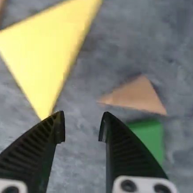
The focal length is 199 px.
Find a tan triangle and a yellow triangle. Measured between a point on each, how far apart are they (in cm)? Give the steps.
Tan triangle: at (133, 96), depth ≈ 13.6 cm
Yellow triangle: at (46, 55), depth ≈ 13.0 cm
Difference across the image ≈ 6.4 cm
Depth difference = 13.6 - 13.0 = 0.6 cm
Distance = √(difference across the image² + depth difference²) = √(6.4² + 0.6²) = 6.4 cm
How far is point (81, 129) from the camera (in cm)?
15.6
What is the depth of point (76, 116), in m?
0.151
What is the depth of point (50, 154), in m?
0.105
